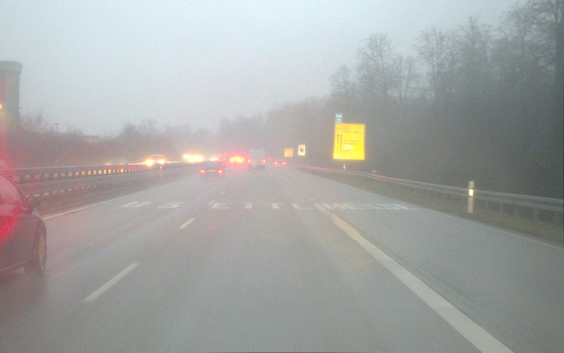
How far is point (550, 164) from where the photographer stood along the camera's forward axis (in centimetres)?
3976

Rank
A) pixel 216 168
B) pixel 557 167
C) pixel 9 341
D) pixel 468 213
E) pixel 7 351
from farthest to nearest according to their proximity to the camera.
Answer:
pixel 216 168 > pixel 557 167 > pixel 468 213 > pixel 9 341 > pixel 7 351

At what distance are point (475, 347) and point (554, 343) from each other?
2.27 ft

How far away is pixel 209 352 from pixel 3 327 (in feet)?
6.73

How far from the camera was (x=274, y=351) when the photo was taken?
26.1 ft

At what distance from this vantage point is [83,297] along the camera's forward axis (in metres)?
11.0

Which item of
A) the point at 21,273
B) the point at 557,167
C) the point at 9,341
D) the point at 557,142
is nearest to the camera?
the point at 9,341

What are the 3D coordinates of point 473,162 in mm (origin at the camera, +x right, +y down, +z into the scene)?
(5749, -303, 29869)

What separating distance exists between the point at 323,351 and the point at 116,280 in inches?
183

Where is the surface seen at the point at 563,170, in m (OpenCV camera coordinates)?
(11.14, -0.09, 39.56)

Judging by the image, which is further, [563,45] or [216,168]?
[216,168]

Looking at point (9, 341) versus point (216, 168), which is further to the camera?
point (216, 168)

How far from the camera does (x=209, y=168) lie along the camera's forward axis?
6883cm

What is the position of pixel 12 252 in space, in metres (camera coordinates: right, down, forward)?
(-2.99, 0.88, 11.24)

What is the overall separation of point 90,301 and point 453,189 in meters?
20.3

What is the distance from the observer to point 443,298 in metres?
10.9

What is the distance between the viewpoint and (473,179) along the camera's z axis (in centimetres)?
2975

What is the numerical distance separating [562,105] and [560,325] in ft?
178

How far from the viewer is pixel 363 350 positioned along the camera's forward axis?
8034 mm

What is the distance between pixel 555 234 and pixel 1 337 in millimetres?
14506

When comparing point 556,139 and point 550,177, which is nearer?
point 550,177

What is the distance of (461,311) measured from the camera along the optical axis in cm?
1001

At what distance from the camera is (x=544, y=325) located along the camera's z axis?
961cm
